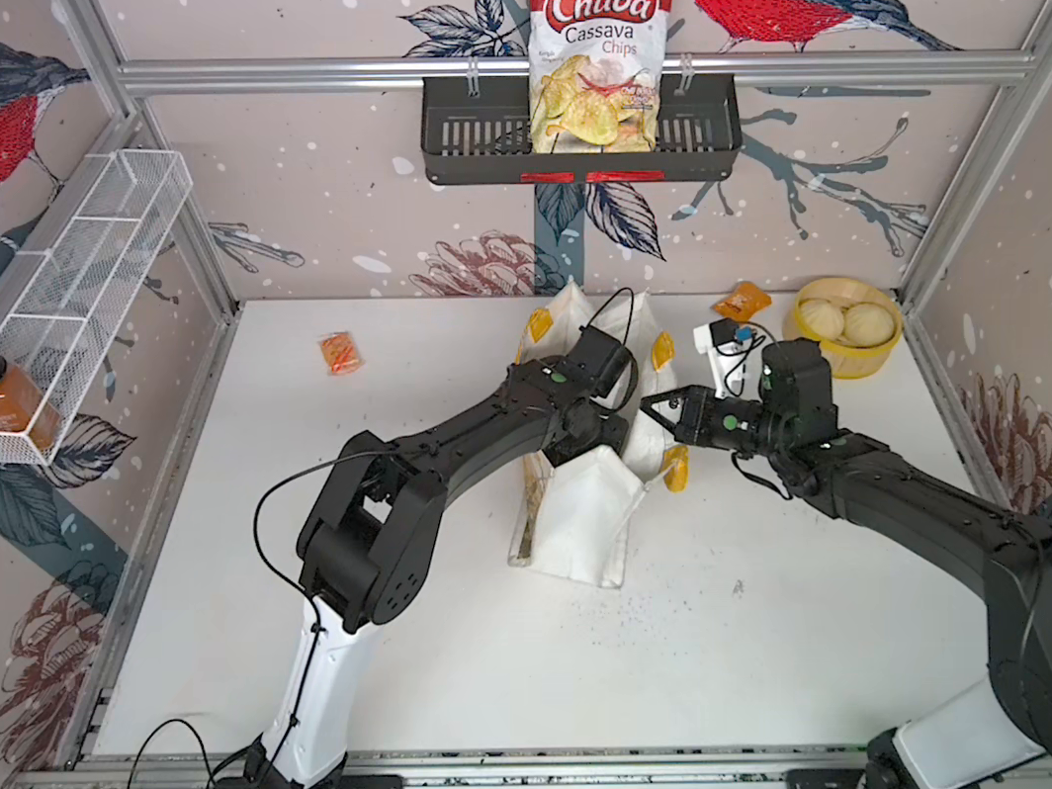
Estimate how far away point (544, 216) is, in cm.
117.9
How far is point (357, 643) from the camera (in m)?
0.57
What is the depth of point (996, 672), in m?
0.49
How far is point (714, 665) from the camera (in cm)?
84.9
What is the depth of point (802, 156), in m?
1.11
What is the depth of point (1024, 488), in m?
1.01
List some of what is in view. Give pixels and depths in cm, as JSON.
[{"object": "clear acrylic shelf", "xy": [115, 210], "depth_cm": 91.0}, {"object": "orange snack packet", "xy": [340, 354], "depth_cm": 113.7}]
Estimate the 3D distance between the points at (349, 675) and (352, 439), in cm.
20.5
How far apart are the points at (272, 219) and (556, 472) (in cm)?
68.7
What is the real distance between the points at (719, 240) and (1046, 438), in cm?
54.5
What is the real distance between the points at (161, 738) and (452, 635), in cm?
33.5
